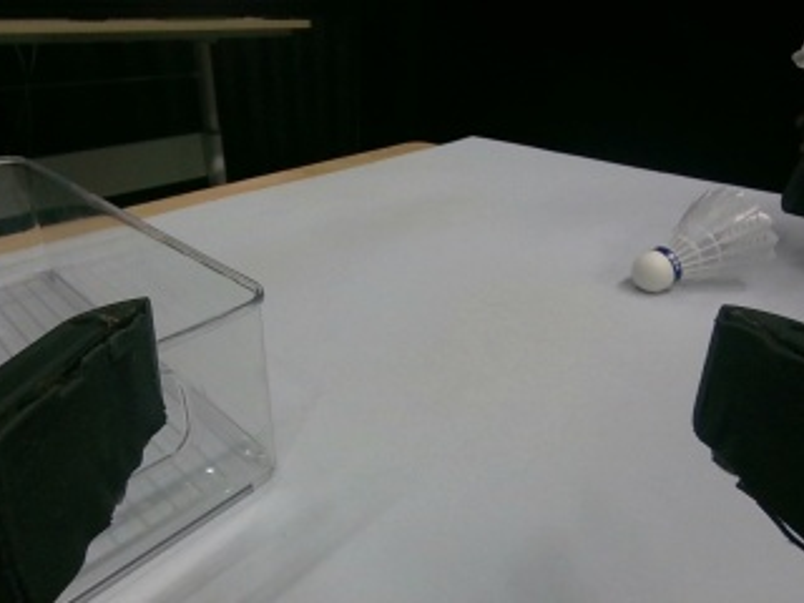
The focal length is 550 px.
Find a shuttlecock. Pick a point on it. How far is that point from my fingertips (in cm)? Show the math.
Where the fingertips would meet: at (426, 333), depth ~ 11.2 cm
Shuttlecock: at (709, 239), depth ~ 34.9 cm
Forward = object depth - fingertip depth = 34.9 - 11.2 = 23.7 cm
Right of the fingertips ~ 20.6 cm
Down from the fingertips ~ -4.6 cm
Total distance = sqrt(forward**2 + right**2 + down**2) = sqrt(23.7**2 + 20.6**2 + (-4.6)**2) = 31.7 cm
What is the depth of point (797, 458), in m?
0.070
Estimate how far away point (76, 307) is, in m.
0.326
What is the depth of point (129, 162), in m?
1.531
